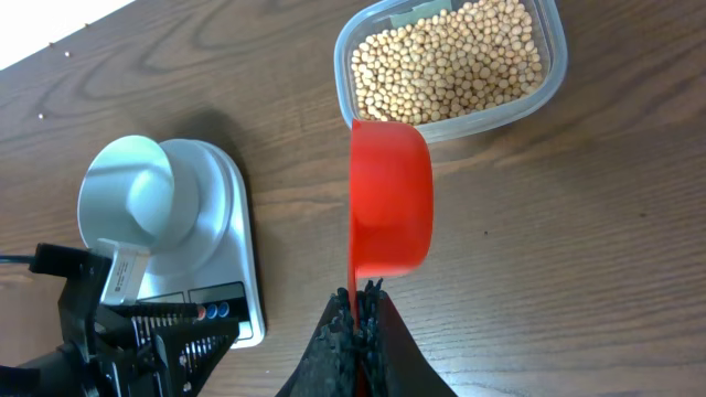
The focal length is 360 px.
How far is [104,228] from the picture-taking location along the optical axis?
13.66 inches

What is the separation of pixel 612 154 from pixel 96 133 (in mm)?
580

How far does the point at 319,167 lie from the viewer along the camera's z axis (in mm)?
356

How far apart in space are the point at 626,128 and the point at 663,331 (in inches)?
5.90

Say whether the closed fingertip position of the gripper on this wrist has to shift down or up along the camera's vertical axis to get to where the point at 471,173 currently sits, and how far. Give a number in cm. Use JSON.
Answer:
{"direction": "up", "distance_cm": 5.5}

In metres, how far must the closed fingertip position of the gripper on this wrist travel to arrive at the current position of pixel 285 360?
0.28

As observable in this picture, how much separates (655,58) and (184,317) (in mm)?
455

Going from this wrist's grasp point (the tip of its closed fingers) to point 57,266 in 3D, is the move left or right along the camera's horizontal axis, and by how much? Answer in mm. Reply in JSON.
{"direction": "left", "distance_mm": 198}

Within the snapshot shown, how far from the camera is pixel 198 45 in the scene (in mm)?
436

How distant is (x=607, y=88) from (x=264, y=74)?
32.5cm

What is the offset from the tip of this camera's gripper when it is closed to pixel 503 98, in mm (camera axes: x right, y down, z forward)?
(111, -106, 163)

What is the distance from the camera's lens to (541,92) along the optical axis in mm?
234

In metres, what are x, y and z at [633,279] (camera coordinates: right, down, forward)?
(0.208, 0.061, 0.259)

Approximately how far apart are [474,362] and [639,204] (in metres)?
0.17

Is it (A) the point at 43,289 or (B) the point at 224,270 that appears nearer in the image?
(B) the point at 224,270

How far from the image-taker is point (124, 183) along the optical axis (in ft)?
1.19

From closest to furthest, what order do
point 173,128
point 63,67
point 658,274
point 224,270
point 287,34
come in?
point 658,274
point 224,270
point 287,34
point 173,128
point 63,67

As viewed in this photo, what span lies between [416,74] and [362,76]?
0.142 feet

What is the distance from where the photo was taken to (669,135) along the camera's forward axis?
0.870 feet

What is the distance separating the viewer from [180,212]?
0.32 meters

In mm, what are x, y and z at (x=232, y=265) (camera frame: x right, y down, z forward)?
(-114, 67, 347)

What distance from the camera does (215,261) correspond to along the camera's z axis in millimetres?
353

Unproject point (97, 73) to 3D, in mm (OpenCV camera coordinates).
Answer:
(-349, -171, 491)

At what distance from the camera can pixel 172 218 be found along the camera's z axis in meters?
0.31

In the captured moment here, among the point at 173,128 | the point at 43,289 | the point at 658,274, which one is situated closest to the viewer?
the point at 658,274

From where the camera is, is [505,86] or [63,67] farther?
[63,67]
